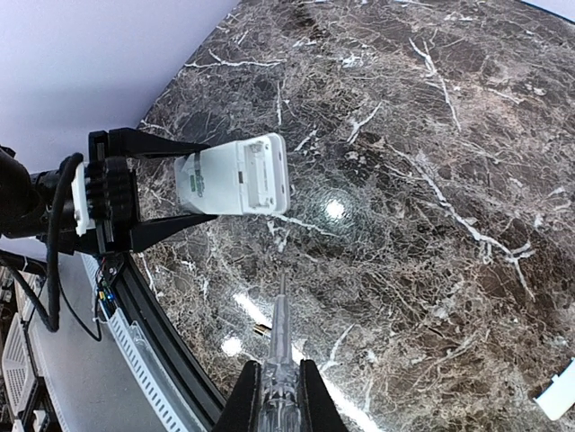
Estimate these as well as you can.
dist the remote @ 235,175 to the point at 48,206 = 162 mm
z offset the point at 418,71 from the point at 48,206 = 136 mm
the remote @ 235,175 camera range = 222 mm
depth at the point at 314,220 = 354 mm
